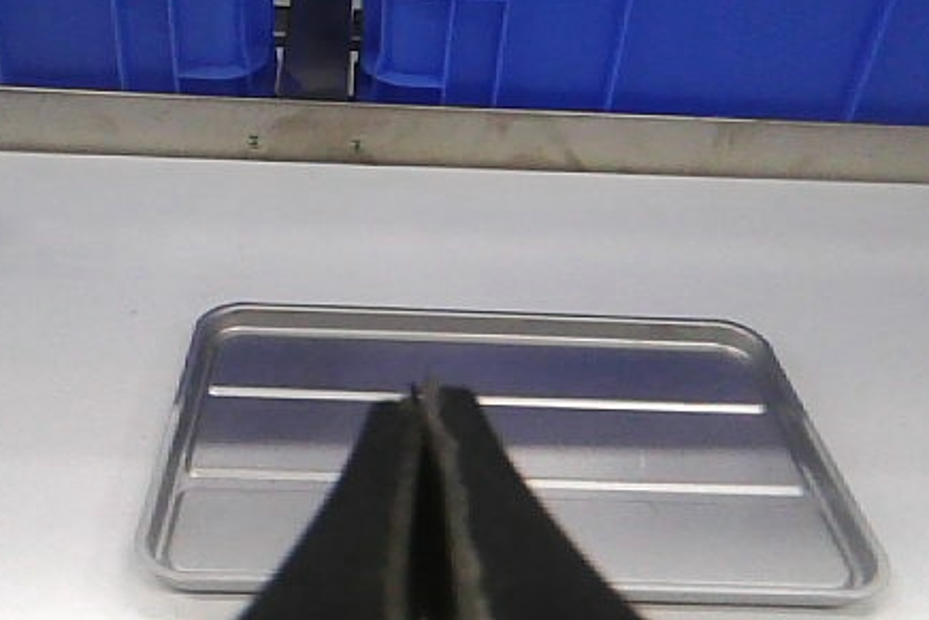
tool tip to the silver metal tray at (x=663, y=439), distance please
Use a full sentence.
Distance from the claw tips to the silver metal tray is estimated at 29.9 centimeters.
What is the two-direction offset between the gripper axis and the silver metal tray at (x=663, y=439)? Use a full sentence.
To center the silver metal tray at (x=663, y=439) on the tool axis, the gripper moves 9.2 centimeters right and 15.6 centimeters down.
